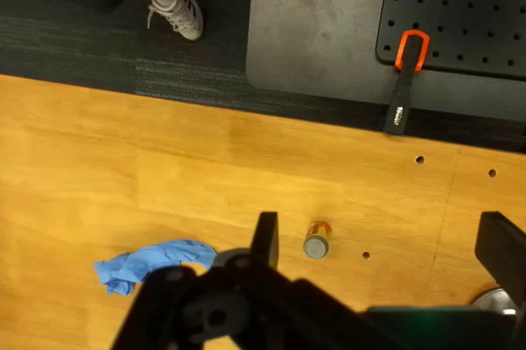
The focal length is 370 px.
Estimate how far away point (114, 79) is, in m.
1.289
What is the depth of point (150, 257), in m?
0.485
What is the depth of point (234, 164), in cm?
47.1
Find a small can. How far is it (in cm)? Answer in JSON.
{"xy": [315, 242], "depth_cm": 41.4}
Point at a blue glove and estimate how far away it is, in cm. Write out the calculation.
Location: (123, 270)
Endpoints: (101, 281), (210, 247)
Apparent size = √((210 − 101)² + (281 − 247)²) = 114 px
Real size ≈ 14.7 cm
Distance from the camera = focal length × real size / apparent size = 370 × 14.7 / 114 = 47.7 cm
